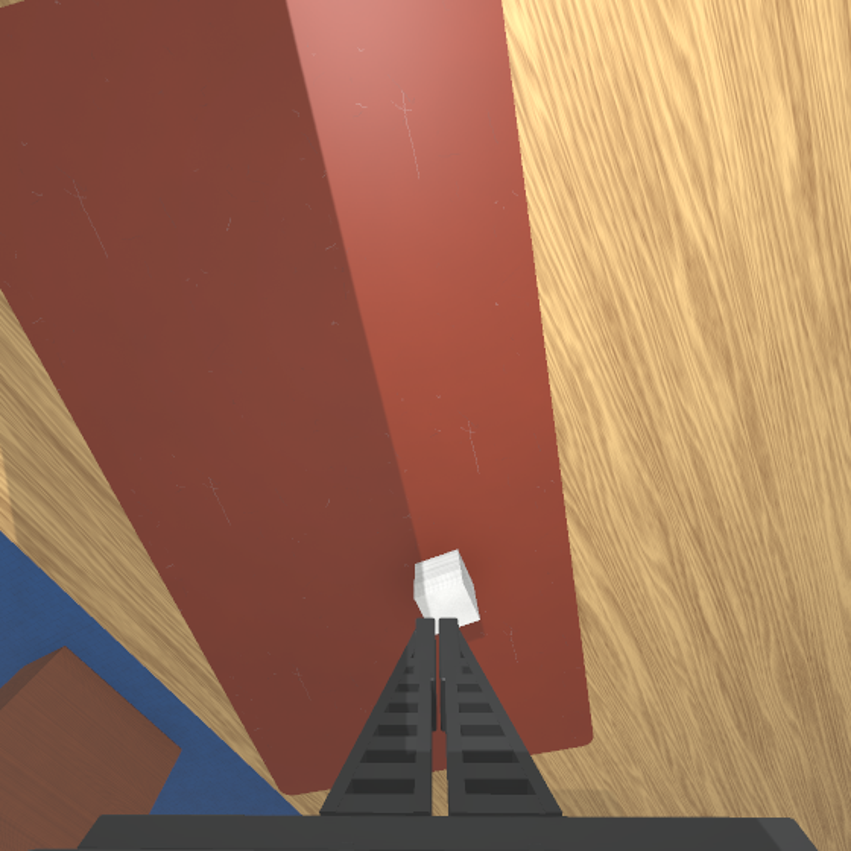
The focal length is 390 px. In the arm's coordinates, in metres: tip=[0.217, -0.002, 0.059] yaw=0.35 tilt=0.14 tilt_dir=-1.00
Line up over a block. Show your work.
Block: at (446, 590)
Going straight down, the gripper lands at: (429, 491)
Offset right in the image ≈ 0.008 m
Offset up in the image ≈ -0.048 m
Image right, in the arm's axes = (cos(yaw), sin(yaw)) = (cos(0.35), sin(0.35)) = (0.939, 0.343)
Image up, in the arm's axes = (-sin(yaw), cos(yaw)) = (-0.343, 0.939)
Move = offset right * image right + offset up * image up = 0.008 * (0.939, 0.343) + (-0.048) * (-0.343, 0.939) = (0.024, -0.042) m
Goal = tip + move = (0.217, -0.002) + (0.024, -0.042) = (0.241, -0.044) m
Distance to move = sqrt(0.024^2 + (-0.042)^2) = 0.048 m
Already lined up (within 0.02 m)? 0.048 >= 0.02, so no
